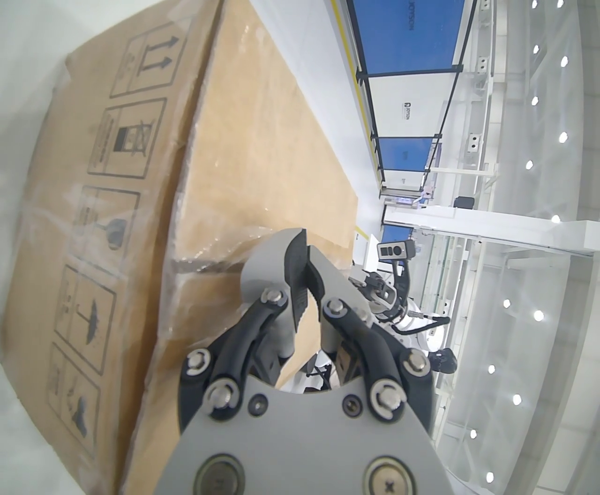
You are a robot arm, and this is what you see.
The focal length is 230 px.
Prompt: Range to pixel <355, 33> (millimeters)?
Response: 2146 mm

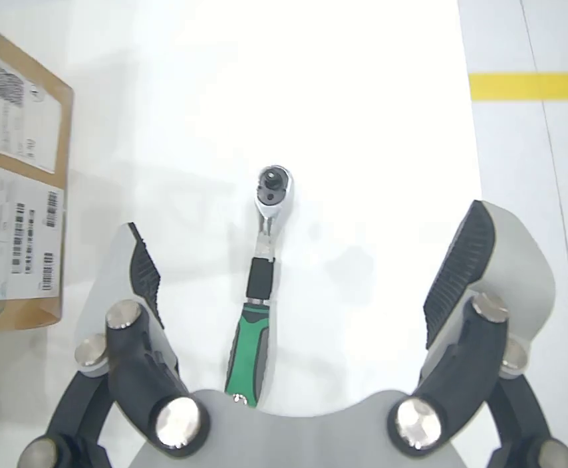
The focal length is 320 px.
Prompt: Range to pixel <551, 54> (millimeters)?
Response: 860 mm

